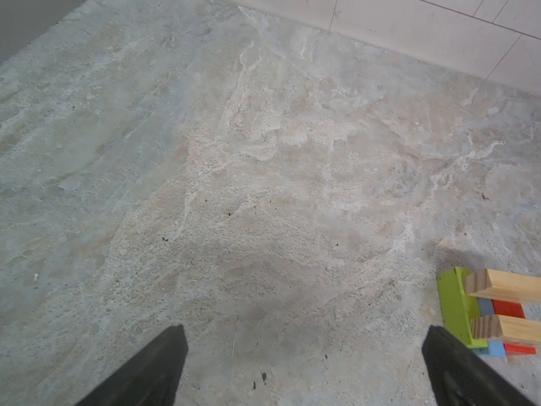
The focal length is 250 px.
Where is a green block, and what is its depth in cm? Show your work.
Location: (459, 307)
Edges: (442, 313), (478, 305)
Span in pixels = √((478 - 442)² + (313 - 305)²) = 37 px
Physical span ≈ 3.2 cm
Depth = focal length · physical span / span in pixels = 250 · 3.2 / 37 = 21.6 cm
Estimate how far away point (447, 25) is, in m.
0.463
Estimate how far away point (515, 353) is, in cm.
21.1
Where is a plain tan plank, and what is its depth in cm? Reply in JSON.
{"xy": [495, 285], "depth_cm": 19.9}
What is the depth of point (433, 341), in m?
0.087
